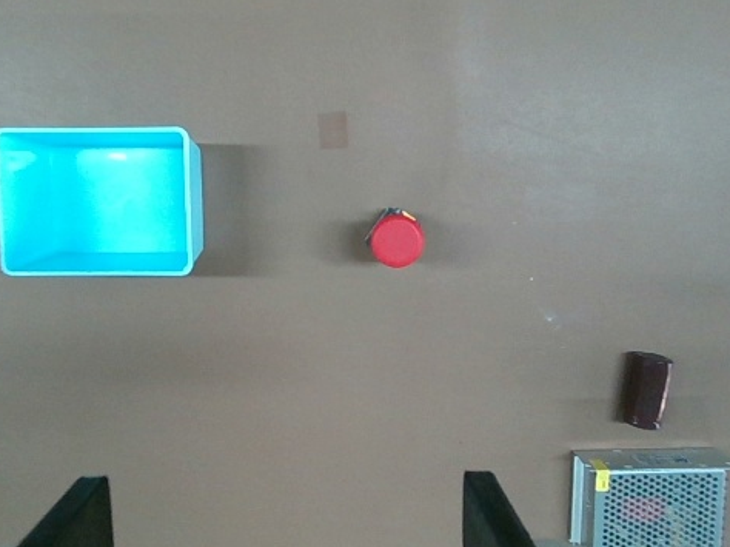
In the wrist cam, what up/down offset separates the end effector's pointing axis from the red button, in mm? You need 54 millimeters up.
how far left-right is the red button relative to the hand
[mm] Should be 59 millimeters right.
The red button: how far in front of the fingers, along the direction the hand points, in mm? Around 276 millimeters to go.
